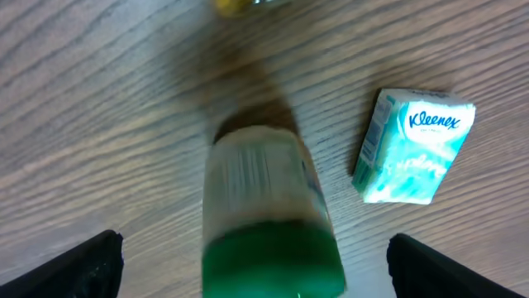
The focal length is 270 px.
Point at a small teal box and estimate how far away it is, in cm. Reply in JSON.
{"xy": [423, 119], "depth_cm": 15.1}
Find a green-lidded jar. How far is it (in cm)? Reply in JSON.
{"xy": [270, 257], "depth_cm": 10.2}
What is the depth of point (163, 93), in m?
0.158
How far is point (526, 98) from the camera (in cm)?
17.9
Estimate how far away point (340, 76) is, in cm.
16.1
